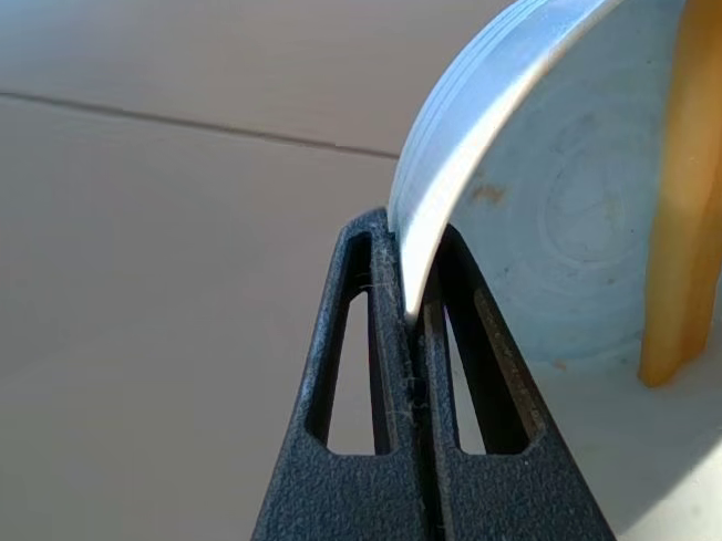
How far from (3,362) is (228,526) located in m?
0.098

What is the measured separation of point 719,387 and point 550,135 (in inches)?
2.95

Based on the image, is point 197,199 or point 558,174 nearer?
point 558,174

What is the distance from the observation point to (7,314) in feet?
0.850

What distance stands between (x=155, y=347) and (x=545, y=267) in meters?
0.164

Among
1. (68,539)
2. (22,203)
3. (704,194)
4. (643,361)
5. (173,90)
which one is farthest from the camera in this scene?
(173,90)

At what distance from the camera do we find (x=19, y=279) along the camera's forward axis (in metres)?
0.268

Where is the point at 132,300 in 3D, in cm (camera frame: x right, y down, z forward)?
(-9.0, 1.2, 28.2)

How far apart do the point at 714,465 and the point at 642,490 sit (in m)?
0.018

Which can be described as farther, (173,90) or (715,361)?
(173,90)

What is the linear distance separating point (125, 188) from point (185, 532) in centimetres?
14.8

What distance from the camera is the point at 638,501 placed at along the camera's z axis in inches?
6.53

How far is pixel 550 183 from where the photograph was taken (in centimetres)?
15.9

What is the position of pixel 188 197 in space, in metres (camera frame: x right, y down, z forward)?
(-0.078, -0.033, 0.324)

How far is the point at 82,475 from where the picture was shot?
0.792ft

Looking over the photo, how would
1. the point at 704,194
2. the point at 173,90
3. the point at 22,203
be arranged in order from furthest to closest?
1. the point at 173,90
2. the point at 22,203
3. the point at 704,194

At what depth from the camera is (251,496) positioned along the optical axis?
0.261 m

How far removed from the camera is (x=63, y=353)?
0.851 ft

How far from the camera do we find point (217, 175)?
338 millimetres

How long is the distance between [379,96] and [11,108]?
0.205m

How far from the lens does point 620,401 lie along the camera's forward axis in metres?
0.180

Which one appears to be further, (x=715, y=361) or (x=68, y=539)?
(x=68, y=539)

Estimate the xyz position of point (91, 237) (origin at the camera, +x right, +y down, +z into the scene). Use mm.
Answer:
(-110, -13, 291)
